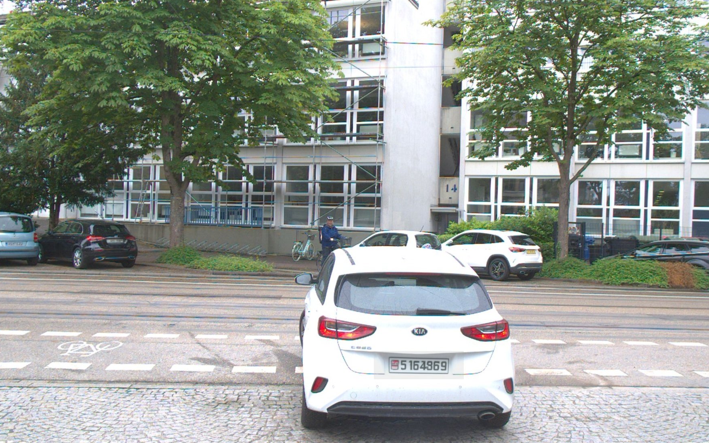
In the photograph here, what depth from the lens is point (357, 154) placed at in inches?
1173

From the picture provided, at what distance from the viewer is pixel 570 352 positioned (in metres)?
8.74

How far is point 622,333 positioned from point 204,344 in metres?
6.50

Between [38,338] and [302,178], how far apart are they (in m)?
24.6

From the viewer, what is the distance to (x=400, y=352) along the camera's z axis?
488 centimetres

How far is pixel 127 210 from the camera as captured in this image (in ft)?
115

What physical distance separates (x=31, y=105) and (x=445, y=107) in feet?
76.4

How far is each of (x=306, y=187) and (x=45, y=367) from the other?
86.6 feet

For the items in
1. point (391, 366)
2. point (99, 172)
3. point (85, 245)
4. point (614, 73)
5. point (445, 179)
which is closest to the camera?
point (391, 366)

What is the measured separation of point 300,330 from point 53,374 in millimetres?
3784

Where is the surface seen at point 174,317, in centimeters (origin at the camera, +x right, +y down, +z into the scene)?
(-299, 152, 1082)

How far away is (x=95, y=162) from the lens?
24.5 m

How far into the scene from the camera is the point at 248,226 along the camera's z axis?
3208 cm

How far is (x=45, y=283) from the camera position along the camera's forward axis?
1534 centimetres

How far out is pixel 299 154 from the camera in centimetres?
3102

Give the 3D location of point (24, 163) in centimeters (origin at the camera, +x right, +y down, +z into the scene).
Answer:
(-1227, -205, 2440)

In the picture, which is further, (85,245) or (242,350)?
(85,245)

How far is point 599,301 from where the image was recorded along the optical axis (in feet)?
49.1

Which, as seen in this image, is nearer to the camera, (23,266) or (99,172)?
(23,266)

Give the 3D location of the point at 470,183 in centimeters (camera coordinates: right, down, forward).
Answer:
(642, -199, 3613)

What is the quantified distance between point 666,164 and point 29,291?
29606mm

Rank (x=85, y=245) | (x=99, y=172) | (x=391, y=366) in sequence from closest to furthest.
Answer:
1. (x=391, y=366)
2. (x=85, y=245)
3. (x=99, y=172)
